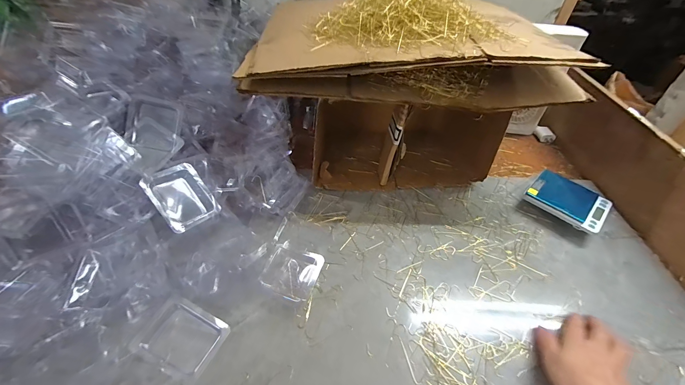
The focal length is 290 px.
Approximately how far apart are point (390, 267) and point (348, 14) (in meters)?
0.426

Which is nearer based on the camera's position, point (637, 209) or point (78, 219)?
point (78, 219)

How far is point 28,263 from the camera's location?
346 millimetres

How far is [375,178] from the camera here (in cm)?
62.7

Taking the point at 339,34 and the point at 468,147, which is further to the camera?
the point at 468,147

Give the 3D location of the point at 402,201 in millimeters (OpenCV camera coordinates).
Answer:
(121, 18, 584)

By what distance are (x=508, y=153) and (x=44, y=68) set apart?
36.51 inches

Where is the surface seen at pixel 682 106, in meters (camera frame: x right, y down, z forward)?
(1.351, -0.341, 1.149)

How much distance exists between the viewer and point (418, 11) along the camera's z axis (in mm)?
443

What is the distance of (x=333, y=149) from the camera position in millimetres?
686

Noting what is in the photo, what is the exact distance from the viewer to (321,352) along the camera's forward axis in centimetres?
38.2

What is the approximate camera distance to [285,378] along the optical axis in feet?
1.187

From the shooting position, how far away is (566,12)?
796mm

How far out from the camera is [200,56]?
555 mm

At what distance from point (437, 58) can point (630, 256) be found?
0.484 m

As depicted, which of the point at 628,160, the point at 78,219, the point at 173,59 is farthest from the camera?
the point at 628,160

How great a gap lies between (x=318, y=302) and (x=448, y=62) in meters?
0.397

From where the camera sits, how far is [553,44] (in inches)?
18.47

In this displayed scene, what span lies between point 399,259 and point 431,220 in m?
0.116

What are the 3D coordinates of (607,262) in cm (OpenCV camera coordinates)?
(45.3, 11.9, 49.5)

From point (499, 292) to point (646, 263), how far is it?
0.918 ft

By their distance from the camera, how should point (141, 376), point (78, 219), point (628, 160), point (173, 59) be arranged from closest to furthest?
point (141, 376) < point (78, 219) < point (173, 59) < point (628, 160)
